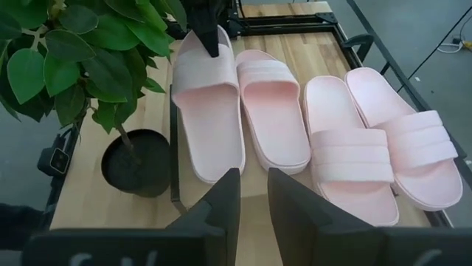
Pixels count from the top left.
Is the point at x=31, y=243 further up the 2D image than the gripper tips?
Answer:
no
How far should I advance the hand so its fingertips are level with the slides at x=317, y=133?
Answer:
21.7 cm
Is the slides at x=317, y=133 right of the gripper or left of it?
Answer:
right
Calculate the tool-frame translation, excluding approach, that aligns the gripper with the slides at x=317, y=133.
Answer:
10.5 cm to the right and 6.0 cm down
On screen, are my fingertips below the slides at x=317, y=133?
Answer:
yes
